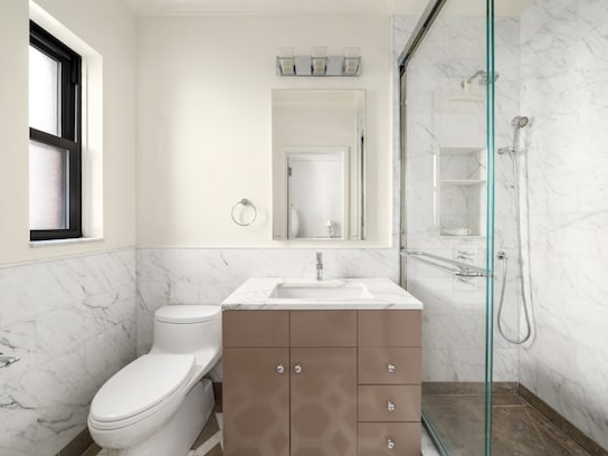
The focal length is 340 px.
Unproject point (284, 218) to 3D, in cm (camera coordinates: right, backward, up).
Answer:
(-12, -213, 6)

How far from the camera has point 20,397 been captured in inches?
54.4

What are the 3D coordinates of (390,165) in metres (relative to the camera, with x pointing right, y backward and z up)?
(0.55, -2.11, 0.39)

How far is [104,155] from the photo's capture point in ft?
6.29

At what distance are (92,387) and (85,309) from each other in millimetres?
417

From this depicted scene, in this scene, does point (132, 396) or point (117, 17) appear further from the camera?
point (117, 17)

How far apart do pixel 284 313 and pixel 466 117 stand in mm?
1090

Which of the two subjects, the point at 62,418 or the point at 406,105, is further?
the point at 406,105

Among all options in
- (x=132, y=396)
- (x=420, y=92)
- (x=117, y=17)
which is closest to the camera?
(x=132, y=396)

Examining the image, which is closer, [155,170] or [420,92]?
[420,92]

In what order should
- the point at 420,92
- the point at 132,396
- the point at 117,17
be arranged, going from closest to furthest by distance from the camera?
the point at 132,396, the point at 420,92, the point at 117,17

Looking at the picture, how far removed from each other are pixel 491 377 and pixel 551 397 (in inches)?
42.3

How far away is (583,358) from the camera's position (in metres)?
1.64

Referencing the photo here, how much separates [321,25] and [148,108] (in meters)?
1.22

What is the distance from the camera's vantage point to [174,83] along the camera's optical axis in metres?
2.18

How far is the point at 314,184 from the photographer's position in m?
2.08

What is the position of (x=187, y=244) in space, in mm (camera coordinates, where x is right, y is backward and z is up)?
(-749, -2194, -105)

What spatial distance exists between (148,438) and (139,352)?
2.77 ft

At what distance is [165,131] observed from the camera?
2188 millimetres

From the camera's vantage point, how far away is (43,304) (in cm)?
150

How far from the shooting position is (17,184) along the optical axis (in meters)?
1.38

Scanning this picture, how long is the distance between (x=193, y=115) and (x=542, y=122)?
82.3 inches

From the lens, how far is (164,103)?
2186mm
